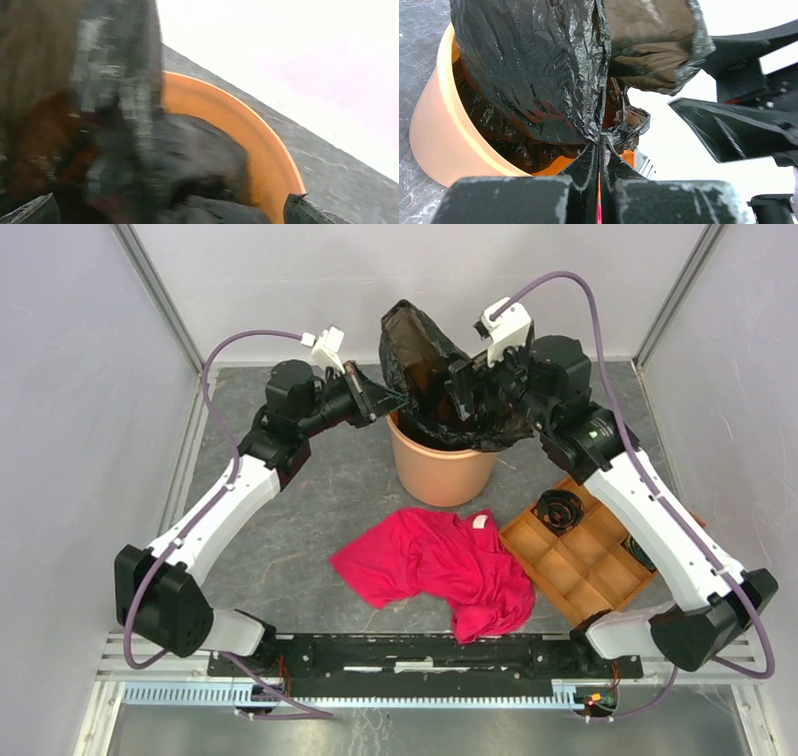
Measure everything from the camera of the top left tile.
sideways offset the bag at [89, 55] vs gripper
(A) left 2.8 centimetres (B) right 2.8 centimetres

(A)

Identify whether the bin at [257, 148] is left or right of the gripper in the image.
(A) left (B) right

(B)

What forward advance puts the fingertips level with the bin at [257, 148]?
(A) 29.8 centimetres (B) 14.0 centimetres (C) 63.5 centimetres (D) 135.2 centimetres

(B)

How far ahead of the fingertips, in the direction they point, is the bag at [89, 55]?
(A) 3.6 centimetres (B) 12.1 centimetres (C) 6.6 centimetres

(A)

